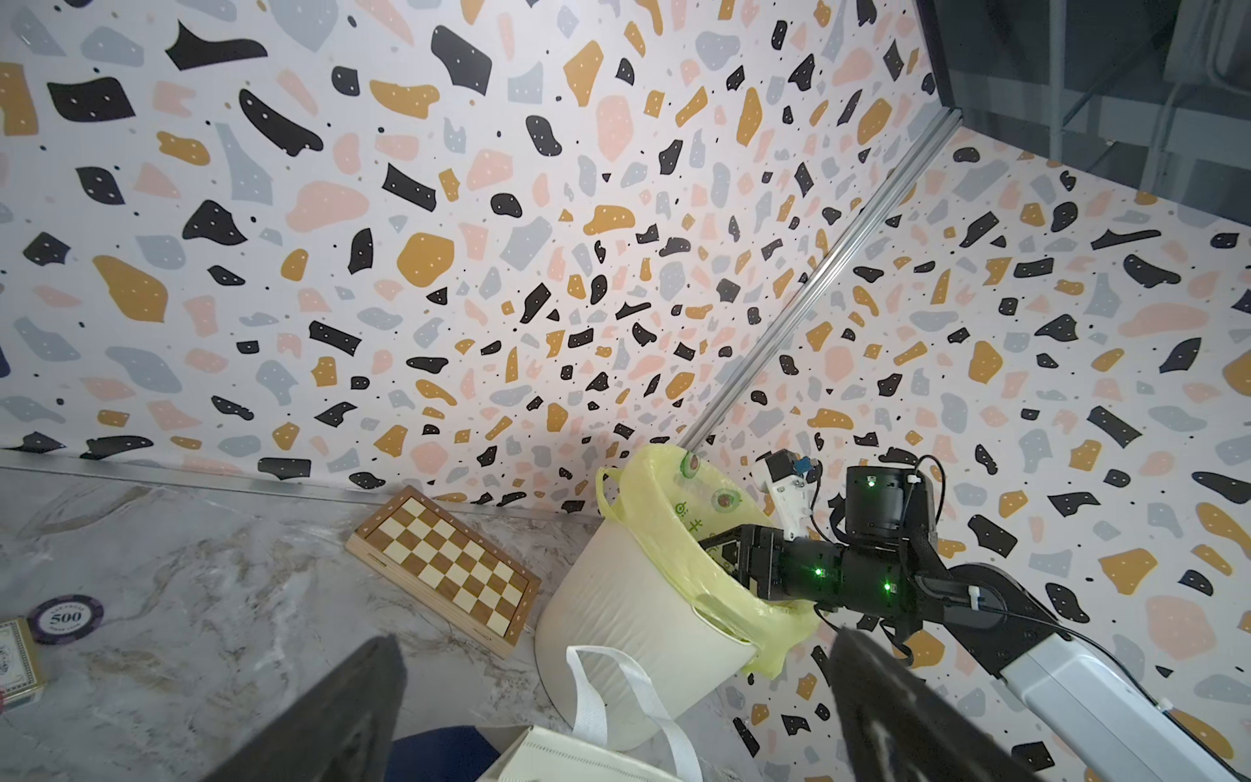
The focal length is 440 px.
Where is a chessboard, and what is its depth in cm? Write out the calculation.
Position in the image: (410, 541)
Edge pixels: (374, 514), (525, 621)
Span in the image = √((525 − 374)² + (621 − 514)²) = 185 px
Real span ≈ 23.4 cm
Depth = focal length × real span ÷ span in the image = 440 × 23.4 ÷ 185 = 55.7 cm
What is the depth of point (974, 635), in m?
0.328
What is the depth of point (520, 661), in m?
0.573
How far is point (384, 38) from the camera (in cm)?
37.4
